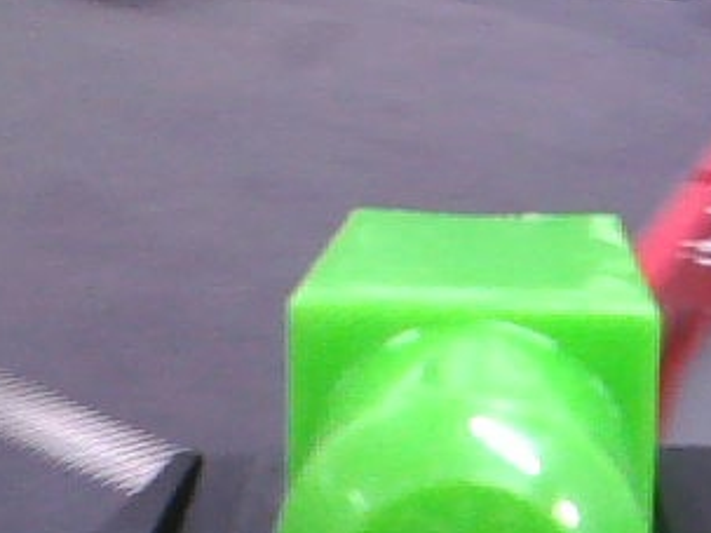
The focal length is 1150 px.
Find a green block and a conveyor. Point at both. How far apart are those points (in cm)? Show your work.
Green block: at (458, 367), depth ≈ 9.2 cm
Conveyor: at (80, 156), depth ≈ 92.9 cm
Difference across the image ≈ 29.8 cm
Depth difference = 92.9 - 9.2 = 83.7 cm
Distance = √(difference across the image² + depth difference²) = √(29.8² + 83.7²) = 88.8 cm
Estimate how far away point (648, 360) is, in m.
0.101
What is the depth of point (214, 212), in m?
0.866
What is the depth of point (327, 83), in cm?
117.7
